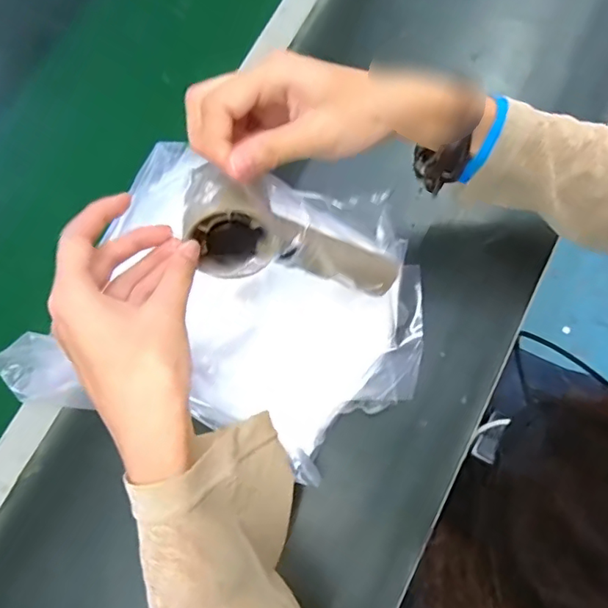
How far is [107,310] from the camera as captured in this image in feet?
0.90

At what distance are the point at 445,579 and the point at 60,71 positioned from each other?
554 millimetres

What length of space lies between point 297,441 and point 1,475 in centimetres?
23.5

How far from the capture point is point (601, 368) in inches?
44.82

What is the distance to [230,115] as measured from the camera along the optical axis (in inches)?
11.17

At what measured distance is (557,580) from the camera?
26.1cm

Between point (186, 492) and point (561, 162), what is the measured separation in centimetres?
29.5

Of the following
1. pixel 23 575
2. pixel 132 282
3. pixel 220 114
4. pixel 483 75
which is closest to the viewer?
pixel 220 114

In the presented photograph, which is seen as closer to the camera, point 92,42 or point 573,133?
point 573,133

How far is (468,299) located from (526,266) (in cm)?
5.7

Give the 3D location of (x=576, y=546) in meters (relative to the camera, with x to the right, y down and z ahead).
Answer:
(0.138, 0.123, 0.271)

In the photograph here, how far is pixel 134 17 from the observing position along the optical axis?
0.53 meters

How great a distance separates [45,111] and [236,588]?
47.0 cm

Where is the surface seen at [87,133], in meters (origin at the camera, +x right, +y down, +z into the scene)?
(-0.213, -0.168, 0.525)

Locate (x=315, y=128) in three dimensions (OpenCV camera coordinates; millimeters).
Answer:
(6, -98, 294)

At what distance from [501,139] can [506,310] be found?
177 millimetres

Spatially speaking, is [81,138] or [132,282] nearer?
[132,282]

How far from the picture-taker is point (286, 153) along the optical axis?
0.29 metres

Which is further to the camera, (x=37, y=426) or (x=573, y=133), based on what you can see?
(x=37, y=426)

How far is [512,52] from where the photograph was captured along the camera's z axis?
51.1 centimetres

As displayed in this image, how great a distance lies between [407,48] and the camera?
1.674ft

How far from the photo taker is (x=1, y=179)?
1.666 ft

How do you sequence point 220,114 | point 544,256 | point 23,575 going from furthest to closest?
point 544,256 > point 23,575 > point 220,114
